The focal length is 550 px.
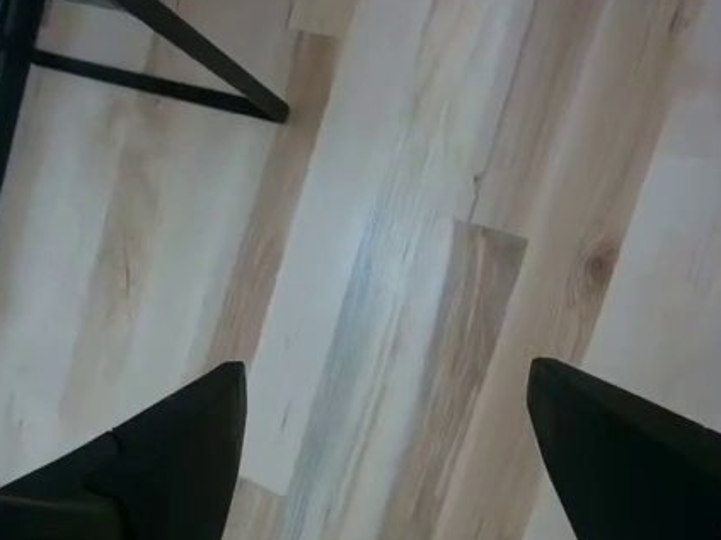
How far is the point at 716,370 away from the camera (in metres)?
0.269

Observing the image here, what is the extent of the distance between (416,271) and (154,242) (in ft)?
0.560

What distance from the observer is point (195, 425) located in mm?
76

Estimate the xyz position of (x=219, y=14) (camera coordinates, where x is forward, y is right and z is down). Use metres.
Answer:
(0.344, -0.088, -0.159)

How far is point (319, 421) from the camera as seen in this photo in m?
0.320

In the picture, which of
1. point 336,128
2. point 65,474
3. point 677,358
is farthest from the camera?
point 336,128

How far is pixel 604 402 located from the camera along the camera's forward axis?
0.083 m

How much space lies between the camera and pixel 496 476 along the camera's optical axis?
29.3 centimetres

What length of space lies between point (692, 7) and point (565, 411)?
271 mm

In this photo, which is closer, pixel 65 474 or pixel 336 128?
pixel 65 474

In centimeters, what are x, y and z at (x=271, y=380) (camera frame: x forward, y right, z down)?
(32.8, -5.4, 6.7)

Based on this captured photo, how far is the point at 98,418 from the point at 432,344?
9.10 inches

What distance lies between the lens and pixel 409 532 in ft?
0.998

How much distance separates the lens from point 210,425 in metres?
0.082

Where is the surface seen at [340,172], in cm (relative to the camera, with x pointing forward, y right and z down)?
(32.1, -1.2, -5.6)

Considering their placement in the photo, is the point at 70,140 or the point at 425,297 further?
the point at 70,140

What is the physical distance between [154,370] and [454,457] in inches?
7.66

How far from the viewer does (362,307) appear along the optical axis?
0.315 metres

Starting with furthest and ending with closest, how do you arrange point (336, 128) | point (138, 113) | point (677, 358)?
point (138, 113) → point (336, 128) → point (677, 358)

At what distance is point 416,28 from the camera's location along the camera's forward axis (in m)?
0.313

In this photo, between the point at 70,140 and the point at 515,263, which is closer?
the point at 515,263

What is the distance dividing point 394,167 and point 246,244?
100mm

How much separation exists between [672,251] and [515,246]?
74 mm
